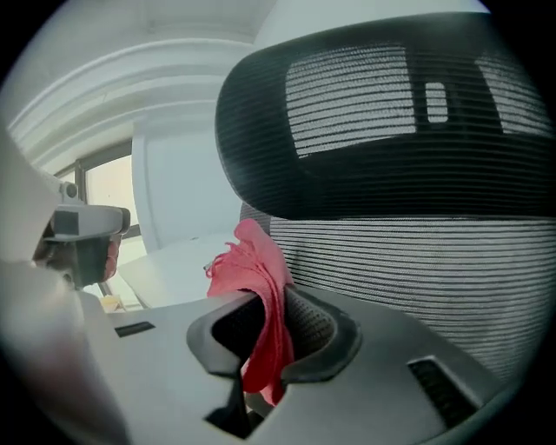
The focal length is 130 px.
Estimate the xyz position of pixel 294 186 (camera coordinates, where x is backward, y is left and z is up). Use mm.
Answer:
(-88, -12, 24)

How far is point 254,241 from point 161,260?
661 mm

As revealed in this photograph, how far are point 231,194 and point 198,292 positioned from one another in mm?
888

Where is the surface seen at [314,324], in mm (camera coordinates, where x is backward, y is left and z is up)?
(-64, -22, -61)

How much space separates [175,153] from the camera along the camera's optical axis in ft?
2.66

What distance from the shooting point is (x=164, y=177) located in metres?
0.80

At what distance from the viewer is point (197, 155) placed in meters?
0.90

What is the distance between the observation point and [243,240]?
4.42 inches

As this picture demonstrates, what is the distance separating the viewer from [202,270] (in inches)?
14.52

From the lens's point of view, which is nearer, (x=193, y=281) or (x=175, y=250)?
(x=193, y=281)

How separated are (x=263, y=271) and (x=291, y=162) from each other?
0.277 feet

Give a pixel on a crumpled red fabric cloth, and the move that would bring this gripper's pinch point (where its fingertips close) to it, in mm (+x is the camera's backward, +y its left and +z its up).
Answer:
(254,269), offset (0, 13, 12)

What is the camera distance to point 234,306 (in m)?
0.07

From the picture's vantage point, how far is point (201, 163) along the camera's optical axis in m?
0.92

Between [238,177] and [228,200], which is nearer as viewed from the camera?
[238,177]

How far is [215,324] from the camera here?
50 mm

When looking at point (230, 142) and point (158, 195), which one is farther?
point (158, 195)

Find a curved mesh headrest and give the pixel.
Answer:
(382, 113)

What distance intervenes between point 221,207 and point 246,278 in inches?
39.72
